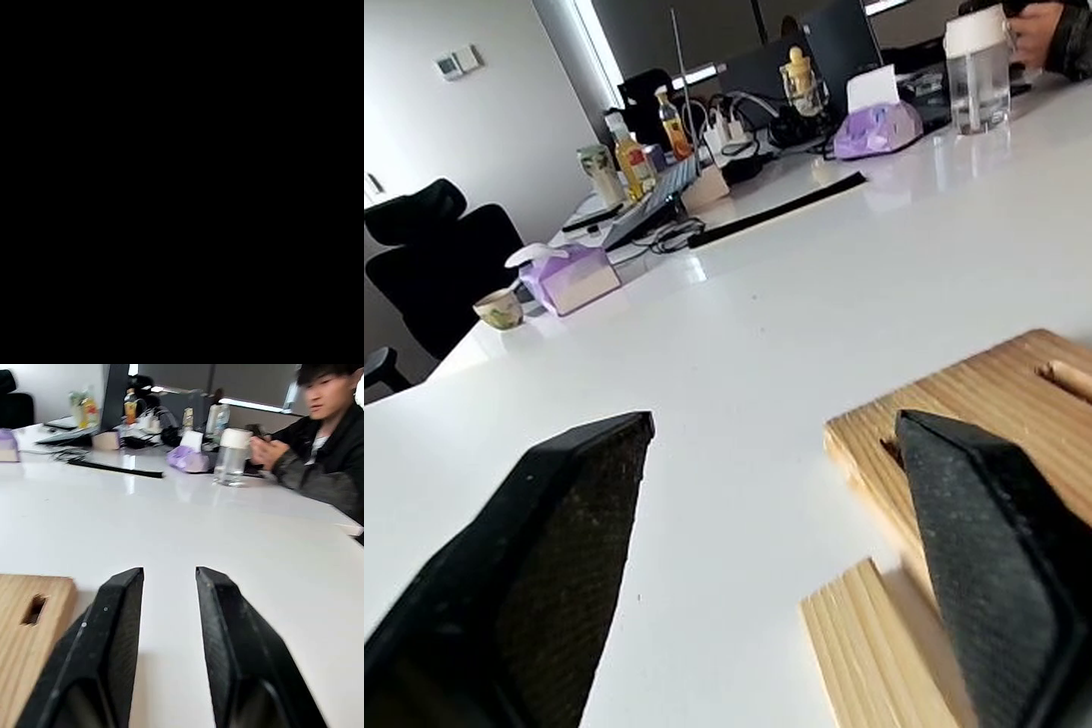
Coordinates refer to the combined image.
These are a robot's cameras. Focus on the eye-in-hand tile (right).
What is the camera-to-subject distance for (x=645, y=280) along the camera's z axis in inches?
26.02

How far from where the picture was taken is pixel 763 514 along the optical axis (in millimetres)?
237

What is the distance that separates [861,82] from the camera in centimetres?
74.5

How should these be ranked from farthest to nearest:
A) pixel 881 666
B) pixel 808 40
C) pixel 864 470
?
pixel 808 40, pixel 864 470, pixel 881 666

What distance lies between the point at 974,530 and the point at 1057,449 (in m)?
0.138

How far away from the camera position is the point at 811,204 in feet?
2.269

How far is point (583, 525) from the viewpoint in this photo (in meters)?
0.070

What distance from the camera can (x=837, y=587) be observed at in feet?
0.558

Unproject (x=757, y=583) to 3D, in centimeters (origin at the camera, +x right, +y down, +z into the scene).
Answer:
(1.4, 10.1, 20.5)

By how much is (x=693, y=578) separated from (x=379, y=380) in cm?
111.5

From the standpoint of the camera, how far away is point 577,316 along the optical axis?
2.063ft

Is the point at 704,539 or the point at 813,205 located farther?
the point at 813,205

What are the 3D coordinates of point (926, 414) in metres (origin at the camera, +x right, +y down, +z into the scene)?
(0.041, 0.010, 0.091)

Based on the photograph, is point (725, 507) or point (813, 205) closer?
point (725, 507)

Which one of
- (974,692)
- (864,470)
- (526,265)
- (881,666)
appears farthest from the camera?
(526,265)

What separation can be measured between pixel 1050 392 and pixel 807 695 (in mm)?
159

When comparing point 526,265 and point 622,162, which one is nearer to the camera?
point 526,265

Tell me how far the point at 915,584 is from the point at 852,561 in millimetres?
28

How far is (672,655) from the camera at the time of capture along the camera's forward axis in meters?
0.191

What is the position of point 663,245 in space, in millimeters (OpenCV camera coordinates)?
(-105, -195, 780)

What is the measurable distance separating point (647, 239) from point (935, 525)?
0.829 m

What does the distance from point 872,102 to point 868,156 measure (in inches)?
3.11

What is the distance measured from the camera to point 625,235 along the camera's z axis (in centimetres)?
84.7
